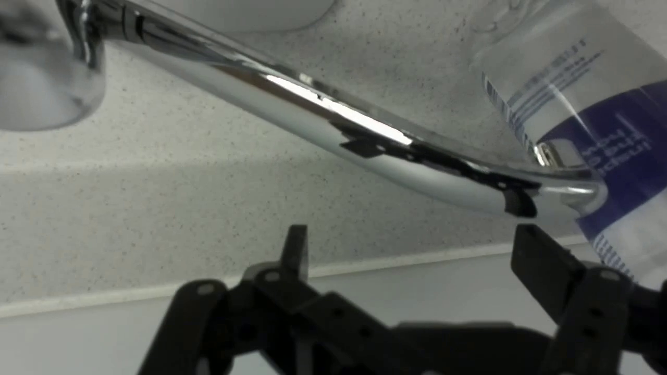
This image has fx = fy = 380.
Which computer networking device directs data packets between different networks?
A router

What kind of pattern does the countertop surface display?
The countertop is pale with small dark and brownish speckles scattered across it.

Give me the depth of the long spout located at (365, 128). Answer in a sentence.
From where the picture was taken, the long spout located at (365, 128) is about 139 mm away.

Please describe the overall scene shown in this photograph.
The photograph looks down on a pale counter crossed by a shiny metal faucet spout. A clear plastic package or bottle with a blue and white label lies at the right. Black gripper fingers are visible along the lower edge of the image.

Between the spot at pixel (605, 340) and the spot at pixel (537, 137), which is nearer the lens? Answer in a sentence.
Of the spot at pixel (537, 137) and the spot at pixel (605, 340), the lower depth value goes to the spot at pixel (605, 340).

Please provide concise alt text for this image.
A robotic gripper's view of a chrome faucet spout above a light counter, with a clear labelled container nearby.

